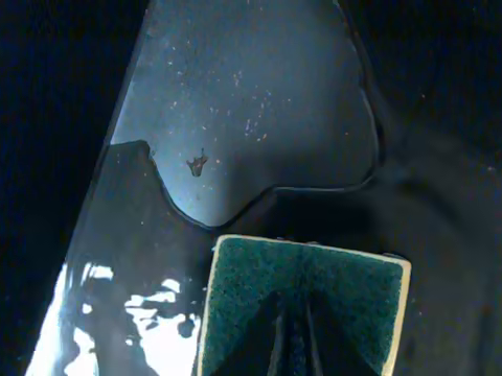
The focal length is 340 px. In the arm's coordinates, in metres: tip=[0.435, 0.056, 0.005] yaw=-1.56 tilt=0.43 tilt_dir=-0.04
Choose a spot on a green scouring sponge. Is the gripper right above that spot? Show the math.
Green scouring sponge: pixel (263, 266)
Going straight down, the gripper lands at: (293, 308)
Error right in the image ≈ -0.009 m
Error up in the image ≈ 0.012 m
Image right, in the arm's axes = (cos(yaw), sin(yaw)) = (cos(-1.56), sin(-1.56)) = (0.011, -1.000)
Image up, in the arm's axes = (-sin(yaw), cos(yaw)) = (1.000, 0.011)
Move = error right * image right + error up * image up = -0.009 * (0.011, -1.000) + 0.012 * (1.000, 0.011) = (0.012, 0.009) m
Goal = tip + move = (0.435, 0.056) + (0.012, 0.009) = (0.447, 0.065) m
Distance to move = sqrt(0.012^2 + 0.009^2) = 0.015 m
Lined up (within 0.02 m)? 0.015 < 0.02, so yes
